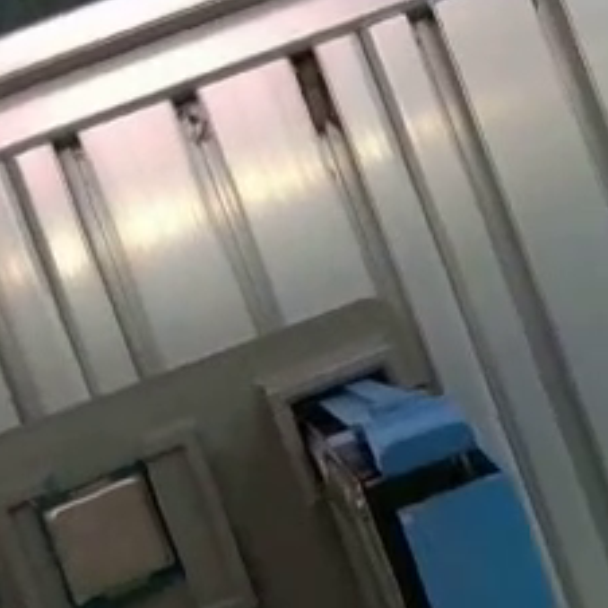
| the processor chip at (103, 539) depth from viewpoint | 31.8 centimetres |
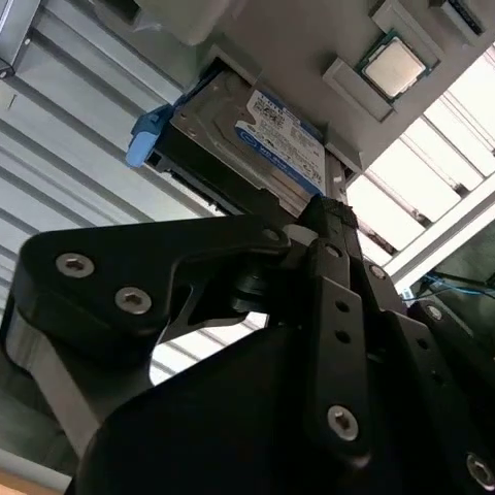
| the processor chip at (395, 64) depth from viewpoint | 27.3 centimetres |
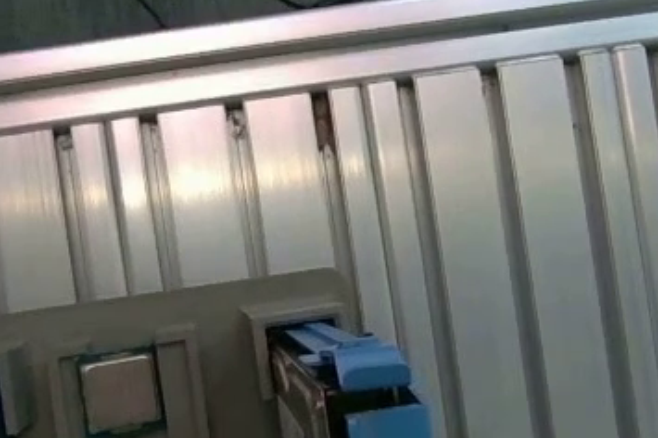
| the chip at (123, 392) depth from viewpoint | 31.8 centimetres |
